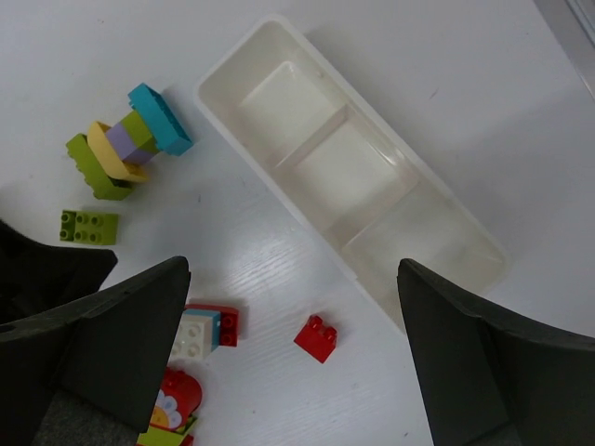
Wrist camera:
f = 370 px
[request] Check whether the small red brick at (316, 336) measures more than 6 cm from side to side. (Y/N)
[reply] N.
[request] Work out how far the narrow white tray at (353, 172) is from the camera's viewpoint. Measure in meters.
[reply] 0.331 m.
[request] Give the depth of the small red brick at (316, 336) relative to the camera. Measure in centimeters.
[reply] 30.8 cm.
